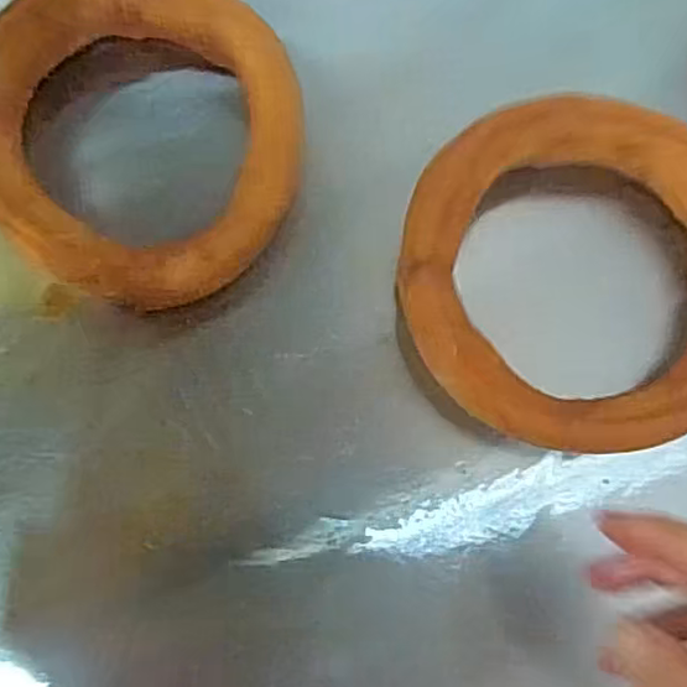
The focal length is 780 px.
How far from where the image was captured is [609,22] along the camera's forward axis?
0.72 meters

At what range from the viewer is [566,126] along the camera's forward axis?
39.8cm

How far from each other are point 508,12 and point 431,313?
0.45 meters

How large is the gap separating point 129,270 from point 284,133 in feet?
0.36

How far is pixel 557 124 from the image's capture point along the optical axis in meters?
0.40

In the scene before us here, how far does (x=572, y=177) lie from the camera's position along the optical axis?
1.475 feet

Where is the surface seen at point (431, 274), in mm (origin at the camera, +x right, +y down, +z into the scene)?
(44, -34, 381)

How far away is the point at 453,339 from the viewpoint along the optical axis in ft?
1.24

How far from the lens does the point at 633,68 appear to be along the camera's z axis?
737mm

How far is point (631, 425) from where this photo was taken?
0.38m

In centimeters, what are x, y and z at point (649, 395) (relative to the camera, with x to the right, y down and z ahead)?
(15.3, 2.6, 38.5)

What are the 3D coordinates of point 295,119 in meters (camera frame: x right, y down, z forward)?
(-0.026, -0.122, 0.421)

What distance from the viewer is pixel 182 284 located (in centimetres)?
39.8

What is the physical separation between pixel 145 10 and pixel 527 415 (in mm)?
303

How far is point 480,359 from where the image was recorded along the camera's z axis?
1.252 feet

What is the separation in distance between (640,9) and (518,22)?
114 millimetres
